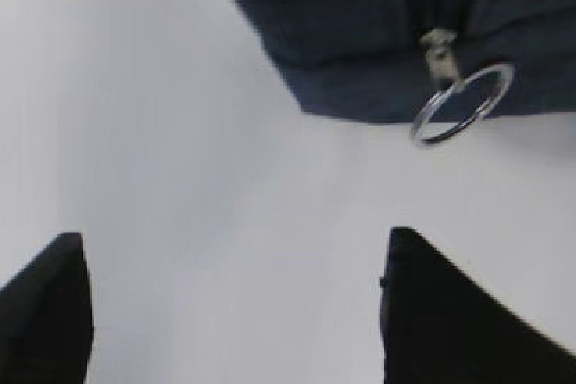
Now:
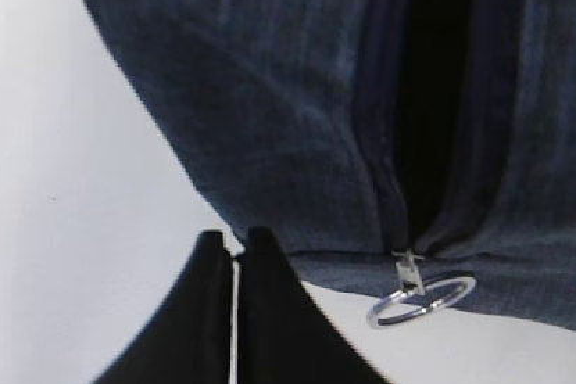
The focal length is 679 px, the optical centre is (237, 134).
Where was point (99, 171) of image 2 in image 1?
[128, 52]
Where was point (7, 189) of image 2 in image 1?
[48, 83]
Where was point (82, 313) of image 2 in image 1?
[130, 182]
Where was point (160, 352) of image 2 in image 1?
on the gripper
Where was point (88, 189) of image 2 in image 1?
[121, 70]
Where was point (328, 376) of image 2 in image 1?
on the gripper
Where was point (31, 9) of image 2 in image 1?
out of view
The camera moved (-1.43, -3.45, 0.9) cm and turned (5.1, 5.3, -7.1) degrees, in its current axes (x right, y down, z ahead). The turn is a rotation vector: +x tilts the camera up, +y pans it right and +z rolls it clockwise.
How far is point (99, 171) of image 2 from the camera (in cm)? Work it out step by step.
Match in image 1: (128, 52)
Lens distortion: small
Corrected for the turn = (128, 52) rotated by (-5.1, -5.3, 7.1) degrees = (71, 95)
Disparity in y = 95 - 171 = -76 px
Pixels from centre = 95 - 134 = -39 px
Depth = (focal length · move down - pixels from centre · move ahead) / disparity = (679 · (-3.45) - (-39) · 0.9) / (-76) = (-2342.55 - (-35.1)) / (-76) = -2307.45 / (-76) = 30.4 cm
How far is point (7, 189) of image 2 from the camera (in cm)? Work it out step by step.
Match in image 1: (48, 83)
Lens distortion: small
Corrected for the turn = (48, 83) rotated by (-5.1, -5.3, 7.1) degrees = (-16, 115)
Disparity in y = 115 - 189 = -74 px
Pixels from centre = 115 - 134 = -19 px
Depth = (focal length · move down - pixels from centre · move ahead) / disparity = (679 · (-3.45) - (-19) · 0.9) / (-74) = (-2342.55 - (-17.1)) / (-74) = -2325.45 / (-74) = 31.4 cm
